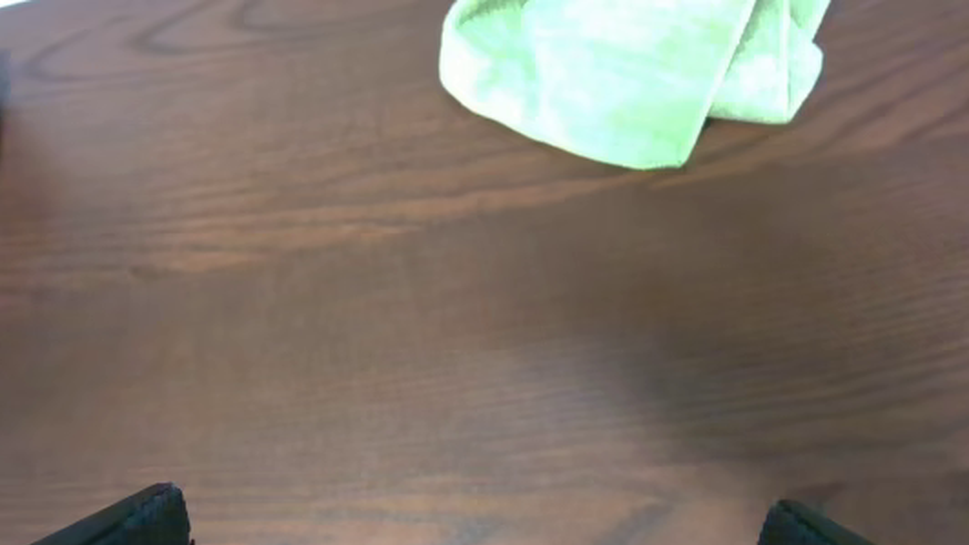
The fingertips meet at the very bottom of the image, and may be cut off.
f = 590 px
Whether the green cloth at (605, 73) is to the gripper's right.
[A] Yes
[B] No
[A] Yes
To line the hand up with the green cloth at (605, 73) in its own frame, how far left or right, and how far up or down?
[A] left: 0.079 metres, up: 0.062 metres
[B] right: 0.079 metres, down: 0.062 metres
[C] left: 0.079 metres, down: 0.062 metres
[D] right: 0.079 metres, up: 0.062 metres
[D] right: 0.079 metres, up: 0.062 metres
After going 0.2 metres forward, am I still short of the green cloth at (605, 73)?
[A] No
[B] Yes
[B] Yes
